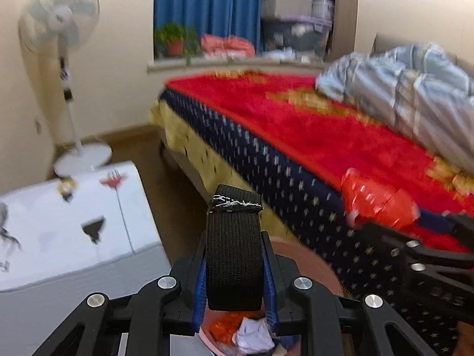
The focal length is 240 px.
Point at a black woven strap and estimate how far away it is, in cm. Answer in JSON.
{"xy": [234, 267], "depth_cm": 9.6}
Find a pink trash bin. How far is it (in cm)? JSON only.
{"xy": [311, 265], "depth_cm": 39.5}
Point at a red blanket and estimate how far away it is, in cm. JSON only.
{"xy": [322, 133], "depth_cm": 49.1}
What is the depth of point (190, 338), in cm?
25.5
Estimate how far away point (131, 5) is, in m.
1.08
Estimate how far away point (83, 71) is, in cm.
113.5
